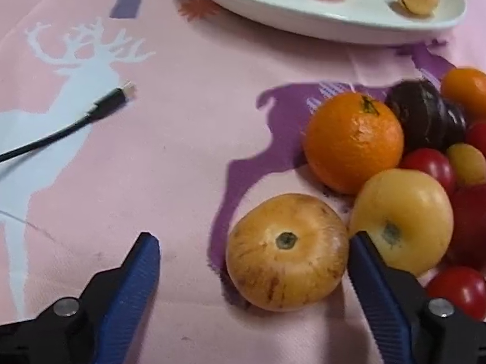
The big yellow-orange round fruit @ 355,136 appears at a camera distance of 136 millimetres.
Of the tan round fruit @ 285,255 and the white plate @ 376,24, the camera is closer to the tan round fruit.
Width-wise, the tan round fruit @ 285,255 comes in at 42 millimetres.
